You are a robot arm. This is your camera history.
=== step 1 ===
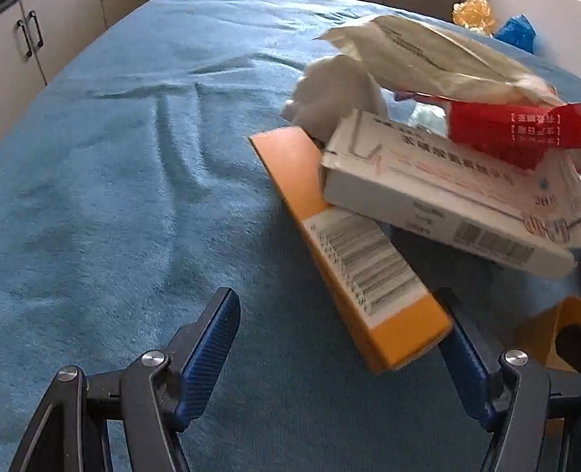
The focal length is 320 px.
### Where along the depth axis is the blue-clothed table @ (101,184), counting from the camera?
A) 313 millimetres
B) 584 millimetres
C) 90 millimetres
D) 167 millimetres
D

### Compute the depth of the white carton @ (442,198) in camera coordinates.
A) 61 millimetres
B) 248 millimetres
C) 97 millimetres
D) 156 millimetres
C

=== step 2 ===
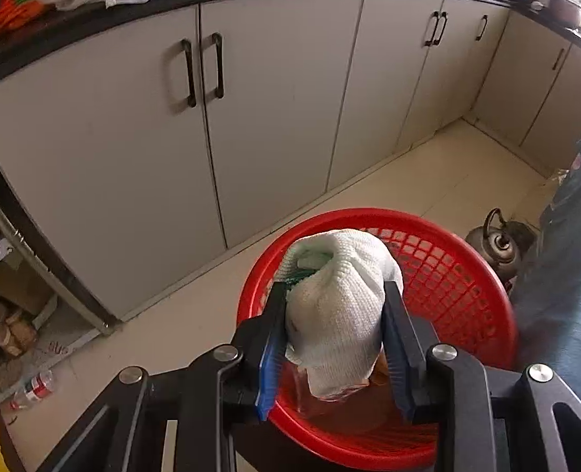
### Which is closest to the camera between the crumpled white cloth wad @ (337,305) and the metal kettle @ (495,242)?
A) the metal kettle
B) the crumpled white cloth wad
B

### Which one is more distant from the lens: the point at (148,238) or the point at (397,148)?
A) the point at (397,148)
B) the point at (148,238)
A

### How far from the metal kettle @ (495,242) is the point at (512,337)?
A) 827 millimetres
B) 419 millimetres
A

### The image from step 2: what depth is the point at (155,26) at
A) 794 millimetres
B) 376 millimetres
B

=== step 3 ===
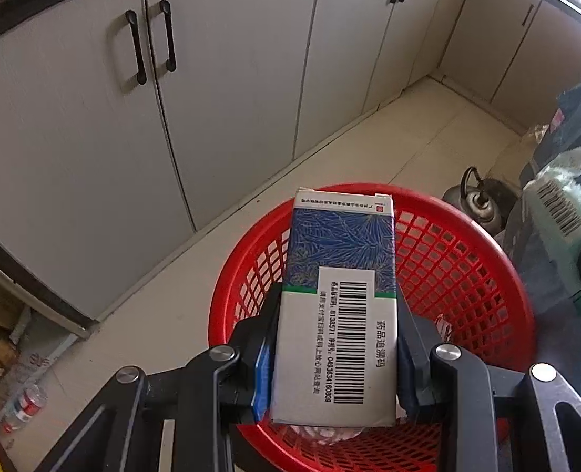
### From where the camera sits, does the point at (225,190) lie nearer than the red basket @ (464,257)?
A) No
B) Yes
A

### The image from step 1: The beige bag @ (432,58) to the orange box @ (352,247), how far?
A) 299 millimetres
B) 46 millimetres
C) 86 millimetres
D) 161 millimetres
C

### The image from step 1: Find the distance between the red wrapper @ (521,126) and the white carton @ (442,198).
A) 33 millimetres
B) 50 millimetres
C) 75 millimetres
B

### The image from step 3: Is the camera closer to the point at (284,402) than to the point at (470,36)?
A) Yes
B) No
A

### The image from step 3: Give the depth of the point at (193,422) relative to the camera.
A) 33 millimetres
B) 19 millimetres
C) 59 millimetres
C

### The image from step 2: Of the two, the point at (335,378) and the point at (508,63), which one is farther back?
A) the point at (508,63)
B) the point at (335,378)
A

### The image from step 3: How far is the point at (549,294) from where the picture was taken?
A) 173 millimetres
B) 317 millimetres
A

